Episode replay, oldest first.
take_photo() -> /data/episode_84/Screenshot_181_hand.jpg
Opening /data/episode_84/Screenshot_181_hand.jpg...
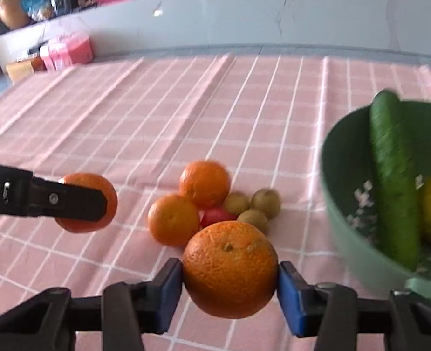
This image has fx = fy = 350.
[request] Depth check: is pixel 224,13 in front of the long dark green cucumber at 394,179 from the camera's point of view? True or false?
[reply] False
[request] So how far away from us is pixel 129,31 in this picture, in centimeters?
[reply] 178.4cm
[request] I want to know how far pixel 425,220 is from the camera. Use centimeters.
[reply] 22.6cm
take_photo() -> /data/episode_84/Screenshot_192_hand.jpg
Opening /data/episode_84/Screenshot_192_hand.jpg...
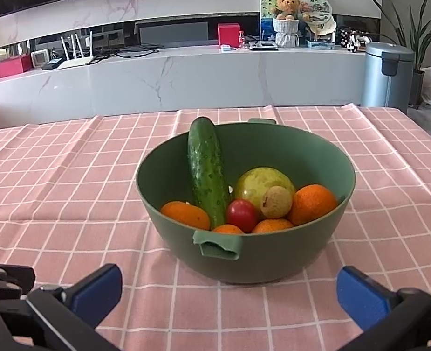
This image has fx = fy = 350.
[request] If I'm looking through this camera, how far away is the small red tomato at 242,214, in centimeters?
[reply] 29.6cm
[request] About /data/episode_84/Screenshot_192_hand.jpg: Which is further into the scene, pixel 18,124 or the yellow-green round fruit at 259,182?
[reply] Pixel 18,124
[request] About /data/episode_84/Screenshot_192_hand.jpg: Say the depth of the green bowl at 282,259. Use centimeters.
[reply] 24.7cm
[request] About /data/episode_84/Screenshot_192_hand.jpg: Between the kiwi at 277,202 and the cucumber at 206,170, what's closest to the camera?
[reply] The kiwi
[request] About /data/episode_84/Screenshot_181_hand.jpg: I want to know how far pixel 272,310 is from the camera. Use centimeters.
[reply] 23.6cm
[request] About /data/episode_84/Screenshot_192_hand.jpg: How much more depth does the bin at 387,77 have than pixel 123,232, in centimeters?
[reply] 104.3cm
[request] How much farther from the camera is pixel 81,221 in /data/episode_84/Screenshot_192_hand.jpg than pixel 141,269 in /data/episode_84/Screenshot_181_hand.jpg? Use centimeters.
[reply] 10.1cm
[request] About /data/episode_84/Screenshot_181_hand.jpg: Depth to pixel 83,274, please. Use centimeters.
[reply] 28.4cm
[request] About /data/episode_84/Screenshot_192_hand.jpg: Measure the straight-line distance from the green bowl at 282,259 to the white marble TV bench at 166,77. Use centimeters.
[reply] 161.7cm
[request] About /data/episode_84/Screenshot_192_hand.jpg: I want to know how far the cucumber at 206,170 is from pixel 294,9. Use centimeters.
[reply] 171.4cm
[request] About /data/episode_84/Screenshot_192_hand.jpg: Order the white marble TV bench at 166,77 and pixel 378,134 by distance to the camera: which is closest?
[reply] Pixel 378,134
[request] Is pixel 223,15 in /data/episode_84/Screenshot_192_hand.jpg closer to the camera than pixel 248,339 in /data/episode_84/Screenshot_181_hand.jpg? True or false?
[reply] False
